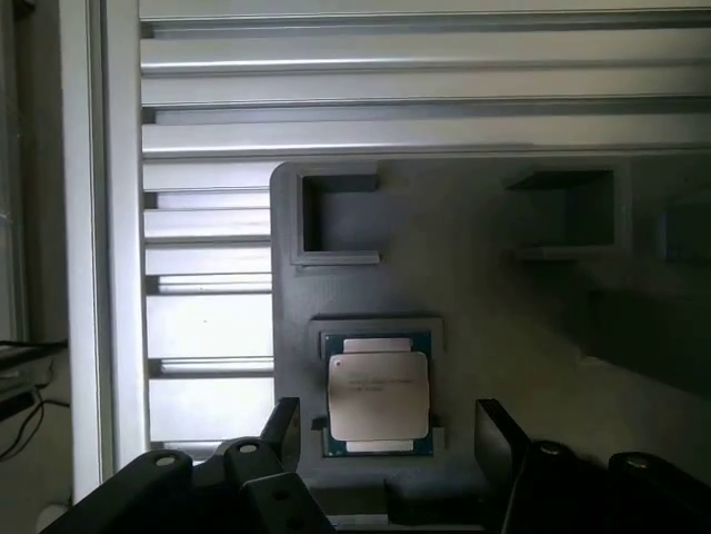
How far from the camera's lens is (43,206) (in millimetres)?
1031

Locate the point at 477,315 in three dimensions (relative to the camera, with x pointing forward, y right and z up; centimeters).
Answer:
(19.8, 5.5, -2.0)

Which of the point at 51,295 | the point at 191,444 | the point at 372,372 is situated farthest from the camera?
the point at 51,295

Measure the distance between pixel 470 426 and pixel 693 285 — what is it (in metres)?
0.120

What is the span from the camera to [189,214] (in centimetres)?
20.5

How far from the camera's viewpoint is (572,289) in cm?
19.7

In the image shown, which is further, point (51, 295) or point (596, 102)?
point (51, 295)

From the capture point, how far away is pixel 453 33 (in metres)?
0.202

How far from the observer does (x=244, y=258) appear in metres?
0.204

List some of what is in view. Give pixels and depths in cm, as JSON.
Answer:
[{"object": "grey plastic fixture", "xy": [500, 334], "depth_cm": 19.8}]

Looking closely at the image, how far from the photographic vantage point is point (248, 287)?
0.205m

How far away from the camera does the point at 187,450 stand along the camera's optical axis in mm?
209

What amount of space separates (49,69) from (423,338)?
124.1 centimetres

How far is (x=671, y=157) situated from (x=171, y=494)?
0.762ft

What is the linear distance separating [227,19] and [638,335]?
222 millimetres

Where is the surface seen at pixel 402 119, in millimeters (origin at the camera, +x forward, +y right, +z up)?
(204, 22, 71)

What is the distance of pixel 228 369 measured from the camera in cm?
20.7

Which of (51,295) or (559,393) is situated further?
(51,295)
